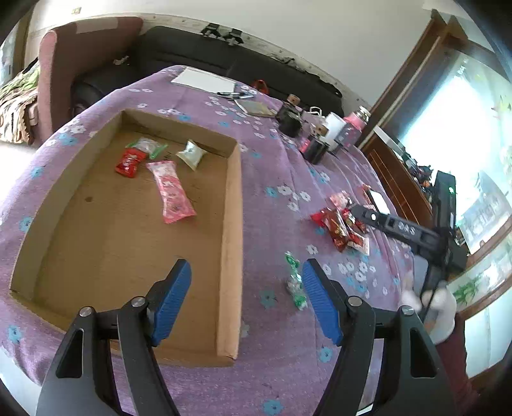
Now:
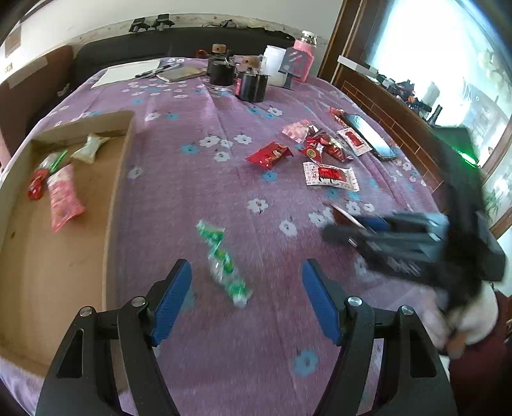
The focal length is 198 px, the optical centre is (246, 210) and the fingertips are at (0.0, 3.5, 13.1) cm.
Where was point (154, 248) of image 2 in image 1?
[251, 262]
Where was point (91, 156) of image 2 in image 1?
[194, 164]
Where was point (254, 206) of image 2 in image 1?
[310, 250]
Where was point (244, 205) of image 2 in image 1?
[305, 247]
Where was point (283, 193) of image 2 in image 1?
[326, 245]
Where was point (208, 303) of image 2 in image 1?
[281, 305]
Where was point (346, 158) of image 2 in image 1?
[365, 230]
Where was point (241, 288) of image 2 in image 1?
[305, 299]
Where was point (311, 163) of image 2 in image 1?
[344, 227]
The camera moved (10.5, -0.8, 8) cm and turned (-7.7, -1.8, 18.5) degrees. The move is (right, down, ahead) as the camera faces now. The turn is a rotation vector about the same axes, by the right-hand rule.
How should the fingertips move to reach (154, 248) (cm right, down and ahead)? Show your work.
Match in image 1: (251, 262)
Lens distortion: too large to triangulate
Estimated depth: about 15.3 cm
Right of the camera: about -7.8 cm
Down from the camera: about 3.3 cm
Offset = (right, down, depth) - fingertips = (-7.8, 3.3, 15.3) - (0.0, 3.5, 13.1) = (-7.8, -0.2, 2.2) cm
Between the fingers? no
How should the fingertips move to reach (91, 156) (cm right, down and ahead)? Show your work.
Match in image 1: (194, 164)
Lens distortion: too large to triangulate
Estimated depth: about 18.4 cm
Right of the camera: about -19.4 cm
Down from the camera: about -6.6 cm
Offset = (right, down, depth) - fingertips = (-19.4, -6.6, 18.4) - (0.0, 3.5, 13.1) = (-19.4, -10.1, 5.3) cm
Between the fingers? no
